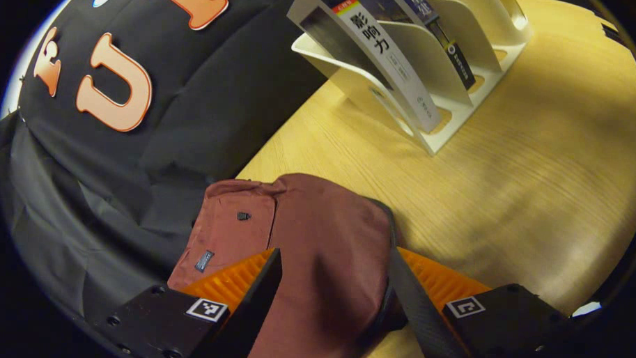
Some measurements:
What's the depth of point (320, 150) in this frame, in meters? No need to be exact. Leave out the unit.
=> 0.44
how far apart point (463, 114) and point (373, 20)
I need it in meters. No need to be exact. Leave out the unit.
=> 0.17
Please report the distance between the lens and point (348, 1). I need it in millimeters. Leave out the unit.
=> 145
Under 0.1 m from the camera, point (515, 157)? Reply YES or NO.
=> NO
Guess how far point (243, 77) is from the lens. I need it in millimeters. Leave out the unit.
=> 536
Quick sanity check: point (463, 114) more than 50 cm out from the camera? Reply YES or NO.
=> NO
